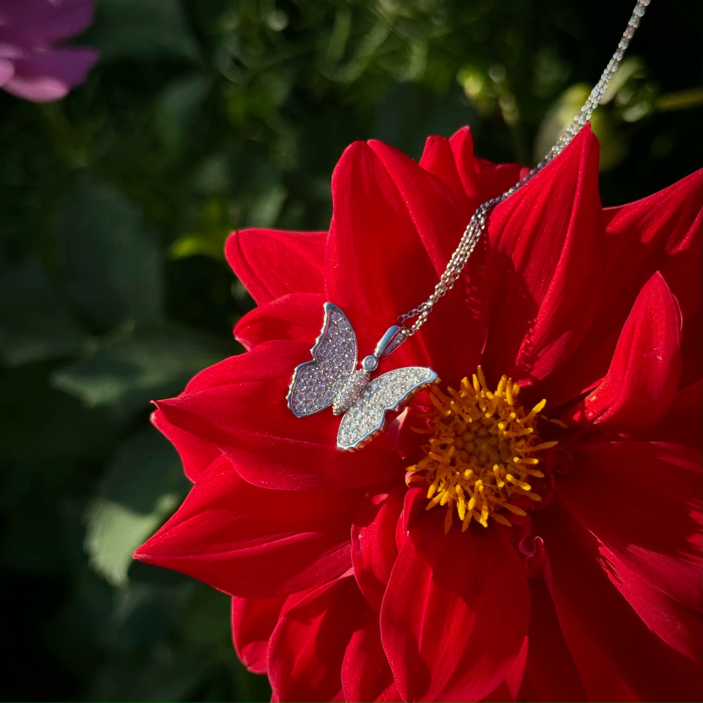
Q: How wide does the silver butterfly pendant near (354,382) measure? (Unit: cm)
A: 1.7
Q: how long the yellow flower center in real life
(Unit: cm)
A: 2.2
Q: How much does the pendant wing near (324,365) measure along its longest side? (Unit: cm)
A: 1.4
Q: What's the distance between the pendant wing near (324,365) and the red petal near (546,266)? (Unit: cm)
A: 3.1
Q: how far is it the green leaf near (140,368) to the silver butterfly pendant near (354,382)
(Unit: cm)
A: 5.4
